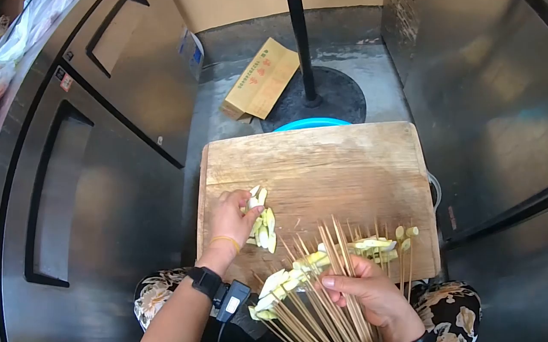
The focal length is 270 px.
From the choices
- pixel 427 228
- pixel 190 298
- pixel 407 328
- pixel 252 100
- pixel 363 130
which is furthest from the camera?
pixel 252 100

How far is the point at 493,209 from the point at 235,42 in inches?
47.58

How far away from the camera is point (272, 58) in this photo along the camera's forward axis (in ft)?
3.309

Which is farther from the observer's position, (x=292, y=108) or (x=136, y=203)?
(x=292, y=108)

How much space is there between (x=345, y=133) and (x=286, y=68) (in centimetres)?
56.3

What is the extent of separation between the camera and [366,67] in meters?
1.134

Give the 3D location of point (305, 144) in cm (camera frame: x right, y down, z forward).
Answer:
(6.7, -5.8, 56.3)

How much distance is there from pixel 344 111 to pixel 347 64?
297 mm

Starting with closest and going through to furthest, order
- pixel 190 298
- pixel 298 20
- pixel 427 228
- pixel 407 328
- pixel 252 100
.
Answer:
pixel 407 328
pixel 190 298
pixel 427 228
pixel 298 20
pixel 252 100

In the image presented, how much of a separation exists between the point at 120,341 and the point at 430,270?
65.9 centimetres

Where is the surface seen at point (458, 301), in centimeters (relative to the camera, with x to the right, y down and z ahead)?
(26.8, 18.9, 28.2)

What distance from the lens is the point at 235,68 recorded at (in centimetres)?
125.7

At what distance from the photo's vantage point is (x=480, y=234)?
50.4 centimetres

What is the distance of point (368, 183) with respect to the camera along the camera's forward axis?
508 millimetres

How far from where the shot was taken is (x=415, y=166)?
1.629 feet

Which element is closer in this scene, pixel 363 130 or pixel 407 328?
pixel 407 328

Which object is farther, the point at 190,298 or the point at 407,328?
the point at 190,298

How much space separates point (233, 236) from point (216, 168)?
0.234 metres

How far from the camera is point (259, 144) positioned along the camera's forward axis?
0.593m

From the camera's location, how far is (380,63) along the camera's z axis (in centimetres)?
113.4

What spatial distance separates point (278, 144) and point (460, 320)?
487mm

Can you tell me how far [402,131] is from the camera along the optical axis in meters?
0.534

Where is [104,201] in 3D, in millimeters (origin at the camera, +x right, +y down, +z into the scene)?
(-385, 58, 504)
